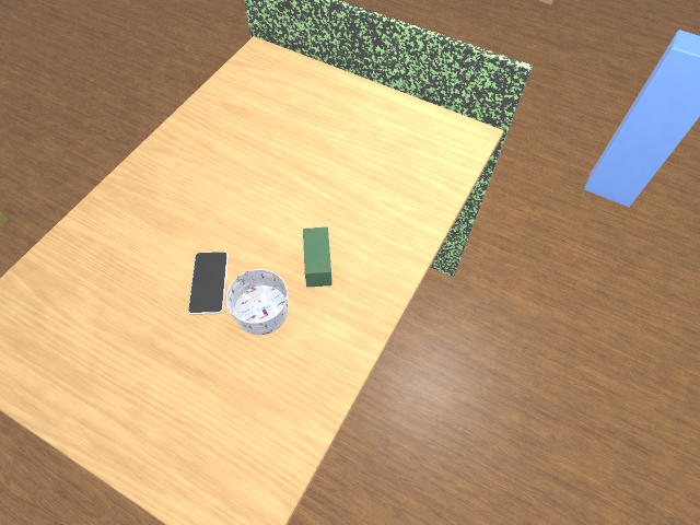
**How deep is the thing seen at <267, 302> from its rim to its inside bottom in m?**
0.061

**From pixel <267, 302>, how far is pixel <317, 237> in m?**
0.178

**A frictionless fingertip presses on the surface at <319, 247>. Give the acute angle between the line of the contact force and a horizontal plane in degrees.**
90

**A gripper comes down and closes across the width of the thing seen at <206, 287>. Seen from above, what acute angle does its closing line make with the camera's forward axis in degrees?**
87

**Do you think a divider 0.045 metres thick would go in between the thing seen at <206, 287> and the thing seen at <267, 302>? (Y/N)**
N

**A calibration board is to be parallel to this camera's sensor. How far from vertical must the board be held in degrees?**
59

